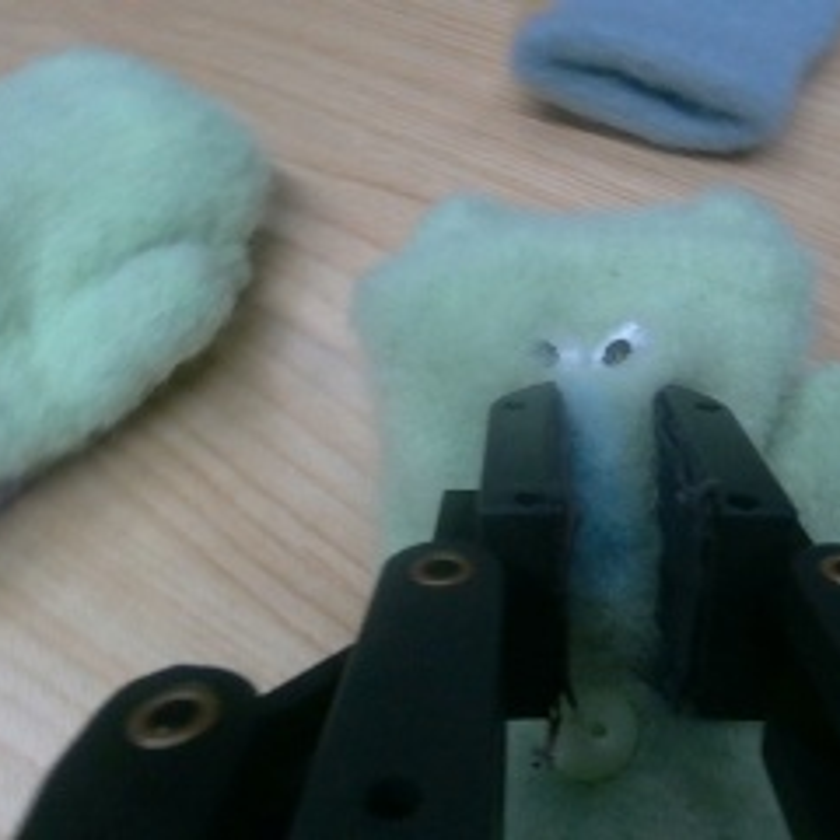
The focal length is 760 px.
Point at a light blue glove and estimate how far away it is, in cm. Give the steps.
Location: (680, 71)
Edge pixels: (519, 77), (803, 77)
Size in the image = 803 - 519 = 284 px
Actual size ≈ 5.7 cm
Depth = focal length · actual size / size in the image = 760 · 5.7 / 284 = 15.3 cm
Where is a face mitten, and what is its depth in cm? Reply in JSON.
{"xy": [15, 288], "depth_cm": 11.7}
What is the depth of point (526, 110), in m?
0.169
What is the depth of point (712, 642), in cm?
7.3
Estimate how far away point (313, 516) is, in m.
0.119
